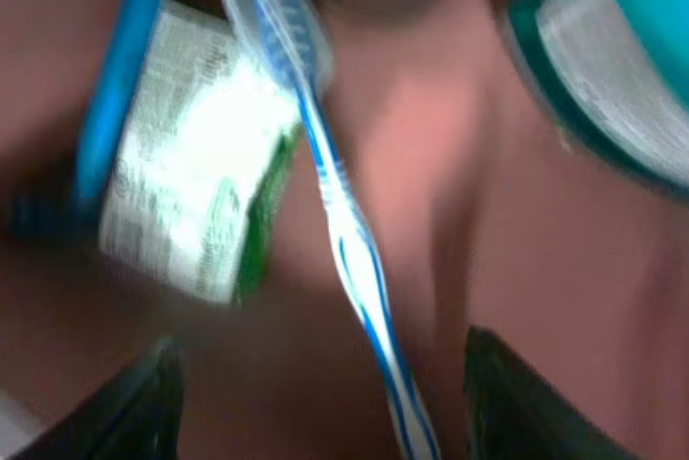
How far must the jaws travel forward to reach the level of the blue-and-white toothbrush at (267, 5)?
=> 0.072 m.
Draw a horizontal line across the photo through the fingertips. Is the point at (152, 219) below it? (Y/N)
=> N.
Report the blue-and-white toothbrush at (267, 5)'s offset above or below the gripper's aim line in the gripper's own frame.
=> Up: 0.056 m.
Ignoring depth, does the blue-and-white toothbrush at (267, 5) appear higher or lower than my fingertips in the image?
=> Higher.
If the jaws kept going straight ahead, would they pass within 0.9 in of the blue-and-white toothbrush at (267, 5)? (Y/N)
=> N.
